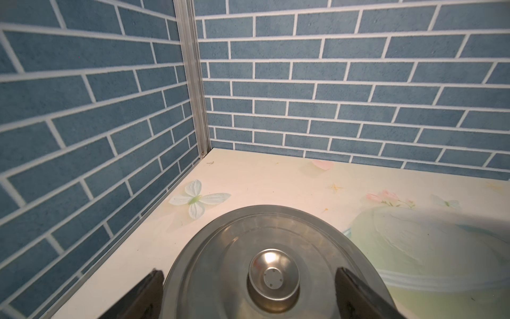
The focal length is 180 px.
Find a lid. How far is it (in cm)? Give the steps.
Pixel: (250, 244)
Edges: (174, 262), (368, 261)
Apparent span = √((368 - 174)² + (262 - 261)²) = 194 px
True span ≈ 26.2 cm
Depth = focal length · true span / apparent span = 180 · 26.2 / 194 = 24.3 cm
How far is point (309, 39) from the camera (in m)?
0.386
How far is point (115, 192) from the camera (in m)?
0.314
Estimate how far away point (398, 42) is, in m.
0.350
